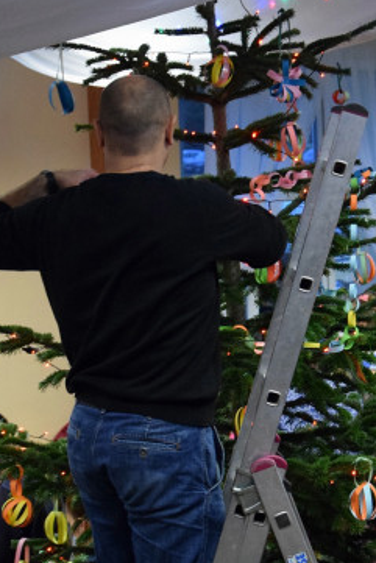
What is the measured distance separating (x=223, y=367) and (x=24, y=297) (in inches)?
207

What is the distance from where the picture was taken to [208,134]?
3475 millimetres

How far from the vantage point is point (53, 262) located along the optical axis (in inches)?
102

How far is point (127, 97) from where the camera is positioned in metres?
2.54

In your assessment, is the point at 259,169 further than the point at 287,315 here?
Yes

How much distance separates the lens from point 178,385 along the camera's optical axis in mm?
2469

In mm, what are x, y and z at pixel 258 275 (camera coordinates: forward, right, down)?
(3202, 182, -16)

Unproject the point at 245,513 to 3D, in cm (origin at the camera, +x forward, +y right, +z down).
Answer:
(249, 12, 47)

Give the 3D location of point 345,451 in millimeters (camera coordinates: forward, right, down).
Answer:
(3242, 418, 450)

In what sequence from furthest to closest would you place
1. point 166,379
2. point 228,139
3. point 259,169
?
point 259,169 → point 228,139 → point 166,379

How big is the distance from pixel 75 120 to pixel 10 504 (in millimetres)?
5885

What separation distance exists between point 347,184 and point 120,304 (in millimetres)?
575

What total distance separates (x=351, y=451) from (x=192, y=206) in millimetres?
1056

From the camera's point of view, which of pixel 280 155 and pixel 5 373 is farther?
pixel 5 373

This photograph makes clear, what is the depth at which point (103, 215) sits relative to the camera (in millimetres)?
2519

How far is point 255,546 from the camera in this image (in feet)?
8.12

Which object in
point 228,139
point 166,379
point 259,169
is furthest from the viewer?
point 259,169

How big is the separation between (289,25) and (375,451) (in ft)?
4.76

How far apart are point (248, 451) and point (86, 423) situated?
0.34m

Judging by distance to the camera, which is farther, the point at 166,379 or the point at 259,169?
the point at 259,169

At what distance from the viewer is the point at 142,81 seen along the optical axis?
2.55 m

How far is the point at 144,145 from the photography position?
2562mm

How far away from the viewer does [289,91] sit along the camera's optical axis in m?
3.42
